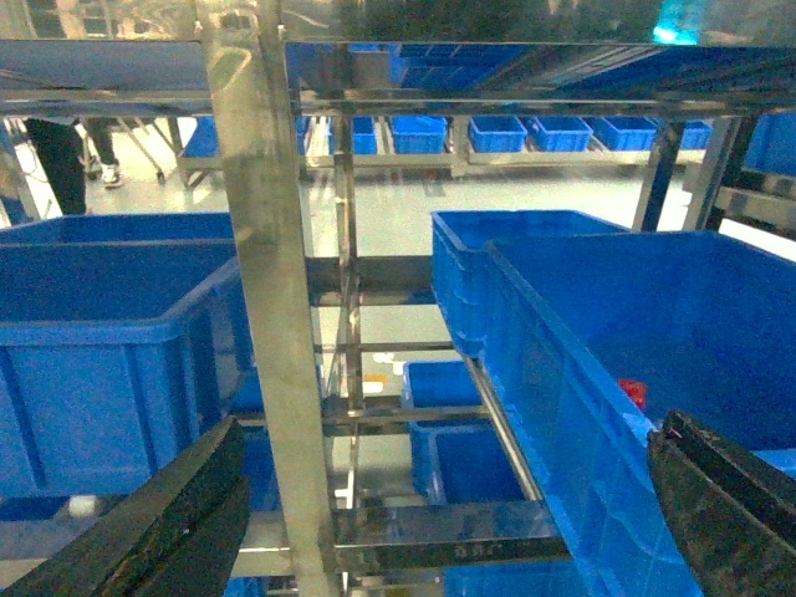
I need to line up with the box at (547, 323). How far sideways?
Roughly 4.3 inches right.
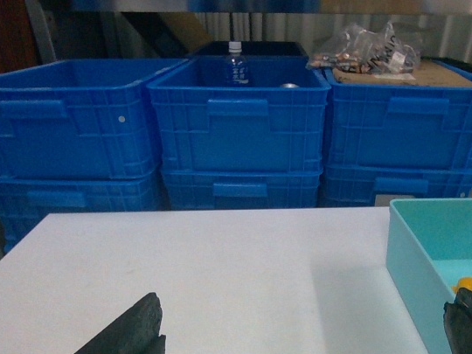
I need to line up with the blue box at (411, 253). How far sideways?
Roughly 5.7 inches right.
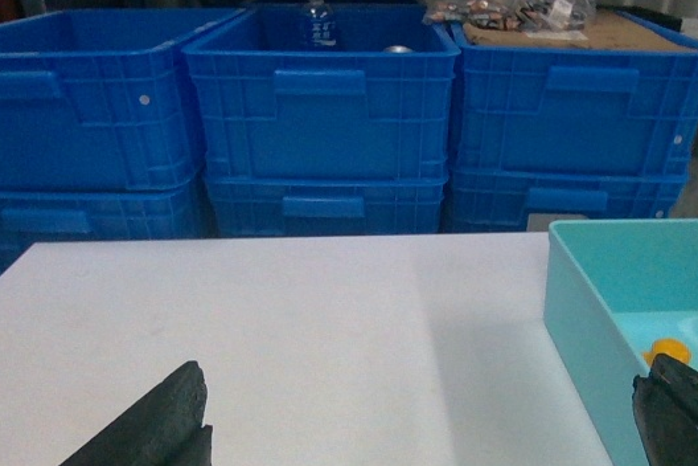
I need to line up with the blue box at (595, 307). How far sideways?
Roughly 5.6 inches right.
